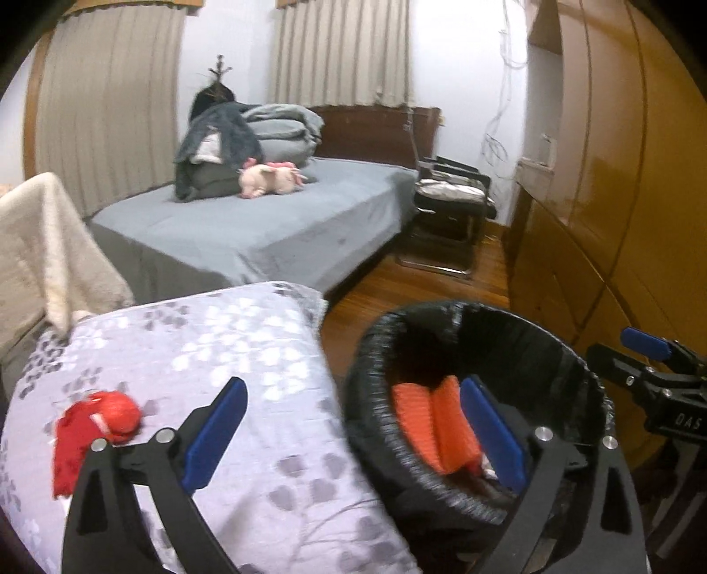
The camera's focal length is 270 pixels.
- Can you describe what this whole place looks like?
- It is a bedroom with a wooden floor, a bed with blue-grey sheets and a dark wooden headboard, pale curtains, and tall brown cabinets along the right. In front, a floral-patterned cover with a red item on it lies beside a round bin lined with a black bag. Open gripper jaws with blue pads reach in from the bottom, and part of another gripper shows at the right edge.
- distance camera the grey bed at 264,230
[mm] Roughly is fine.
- 745 millimeters
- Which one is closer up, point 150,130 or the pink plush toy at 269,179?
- The pink plush toy at 269,179
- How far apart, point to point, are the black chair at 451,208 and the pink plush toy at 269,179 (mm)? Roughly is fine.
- 935 millimeters
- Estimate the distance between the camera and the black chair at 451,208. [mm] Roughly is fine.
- 1328 millimeters
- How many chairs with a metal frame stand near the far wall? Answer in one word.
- One
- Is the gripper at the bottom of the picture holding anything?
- Nothing, its jaws are open
